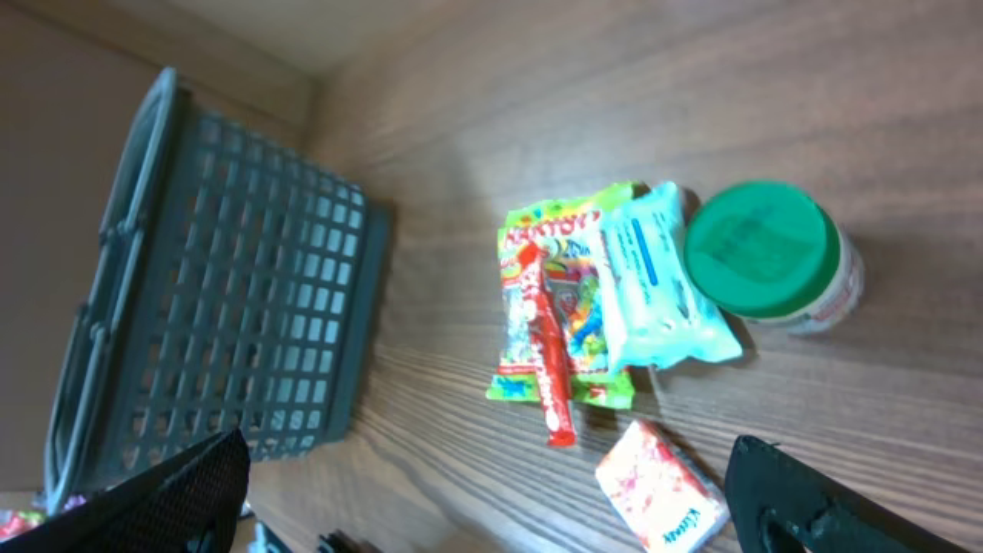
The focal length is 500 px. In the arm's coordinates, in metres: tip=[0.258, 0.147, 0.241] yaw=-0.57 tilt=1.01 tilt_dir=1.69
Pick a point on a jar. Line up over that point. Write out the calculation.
Jar: at (773, 261)
Where the gripper would land: (824, 433)
Offset right in the picture ≈ 0.008 m (measured in the arm's xy plane; from this camera angle, the point appears left of the landing spot)
Offset up in the picture ≈ 0.078 m
Picture right, in the arm's axes = (cos(yaw), sin(yaw)) = (cos(-0.57), sin(-0.57)) = (0.842, -0.540)
Picture up, in the arm's axes = (-sin(yaw), cos(yaw)) = (0.540, 0.842)
Move = offset right · picture right + offset up · picture up = 0.008 · (0.842, -0.540) + 0.078 · (0.540, 0.842) = (0.049, 0.061) m
New position = tip + move = (0.258, 0.147) + (0.049, 0.061) = (0.307, 0.208) m
Length of the move = √(0.049² + 0.061²) = 0.078 m
Lined up before the move (within 0.02 m)? 0.078 ≥ 0.02, so no
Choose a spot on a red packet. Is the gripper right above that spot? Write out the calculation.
Red packet: at (550, 361)
Where the gripper would land: (824, 433)
Offset right in the picture ≈ -0.160 m
Offset up in the picture ≈ 0.047 m
Picture right, in the arm's axes = (cos(yaw), sin(yaw)) = (cos(-0.57), sin(-0.57)) = (0.842, -0.540)
Picture up, in the arm's axes = (-sin(yaw), cos(yaw)) = (0.540, 0.842)
Move = offset right · picture right + offset up · picture up = -0.160 · (0.842, -0.540) + 0.047 · (0.540, 0.842) = (-0.109, 0.126) m
New position = tip + move = (0.258, 0.147) + (-0.109, 0.126) = (0.149, 0.273) m
Length of the move = √((-0.109)² + 0.126²) = 0.167 m
Lined up (within 0.02 m)? 0.167 ≥ 0.02, so no
